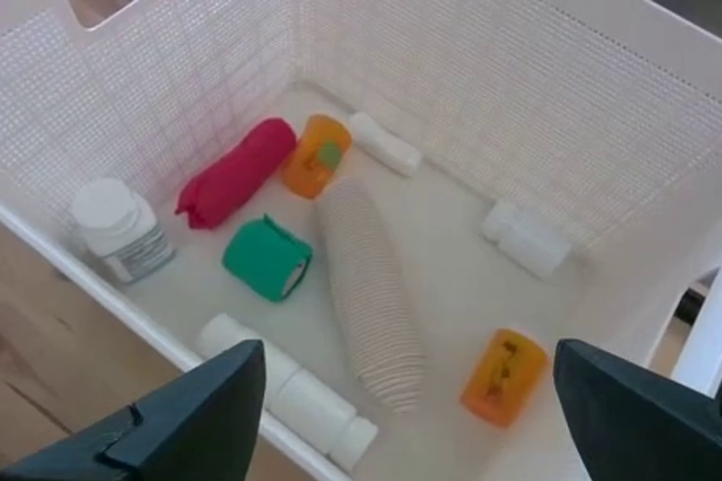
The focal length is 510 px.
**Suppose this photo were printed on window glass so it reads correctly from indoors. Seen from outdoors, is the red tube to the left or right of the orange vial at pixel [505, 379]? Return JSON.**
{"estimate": "right"}

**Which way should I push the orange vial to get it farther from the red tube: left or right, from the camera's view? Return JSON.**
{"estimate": "right"}

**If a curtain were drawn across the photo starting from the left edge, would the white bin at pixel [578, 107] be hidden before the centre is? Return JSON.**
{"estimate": "no"}

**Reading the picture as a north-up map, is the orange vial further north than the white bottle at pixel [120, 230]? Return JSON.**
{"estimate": "no"}

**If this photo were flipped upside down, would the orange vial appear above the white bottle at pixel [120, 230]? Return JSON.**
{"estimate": "yes"}

